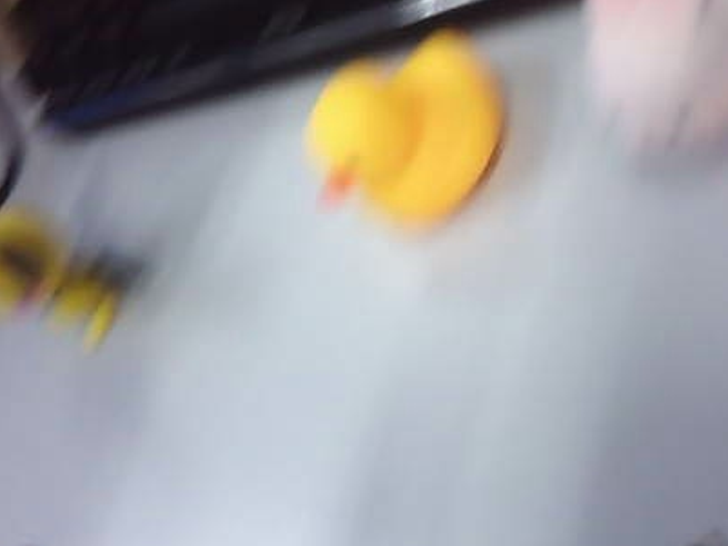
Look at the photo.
[INFO] the surface at (106, 352) → the yellow duck at pixel (405, 133) length: 14.1 centimetres.
[INFO] foreground pick, the surface at (465, 334) vs the surface at (182, 477): The surface at (465, 334).
[INFO] lens-to-yellow duck at pixel (405, 133) distance: 20.6 centimetres.
[INFO] camera proximity the surface at (623, 189) vs the surface at (106, 352): The surface at (623, 189).
